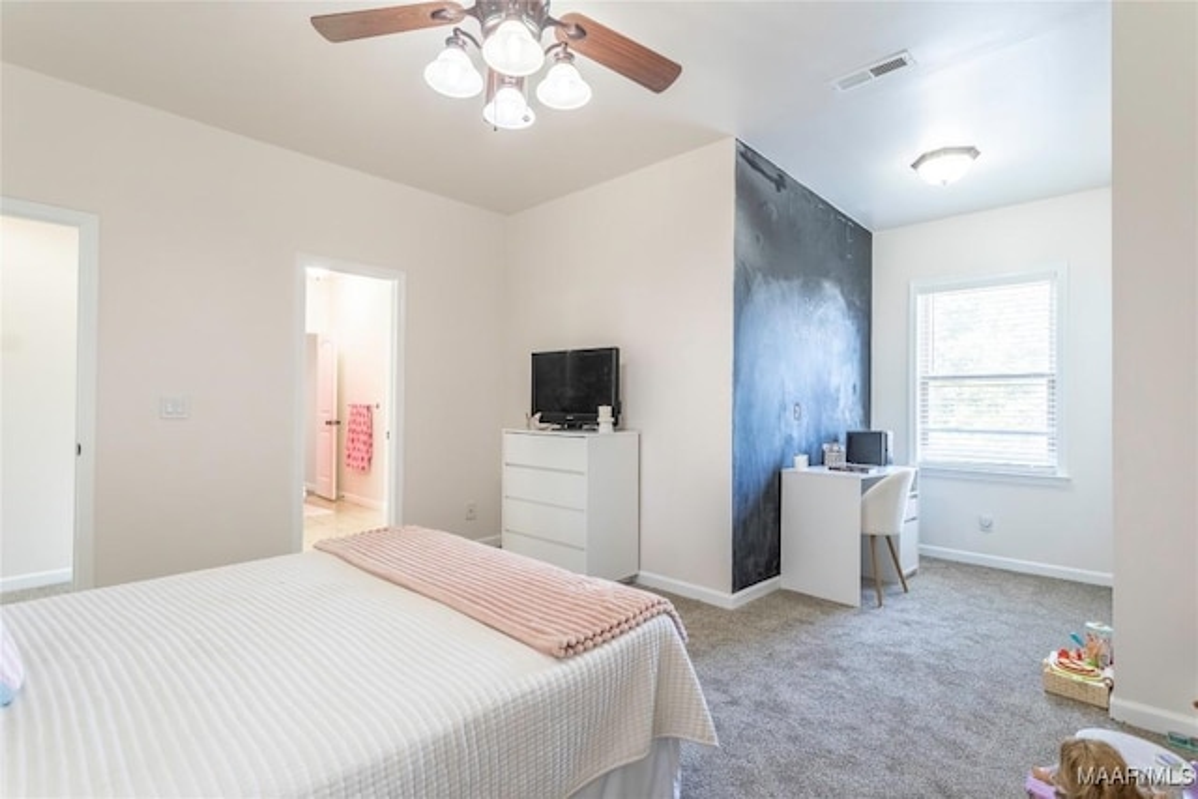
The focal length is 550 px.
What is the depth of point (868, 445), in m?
3.918
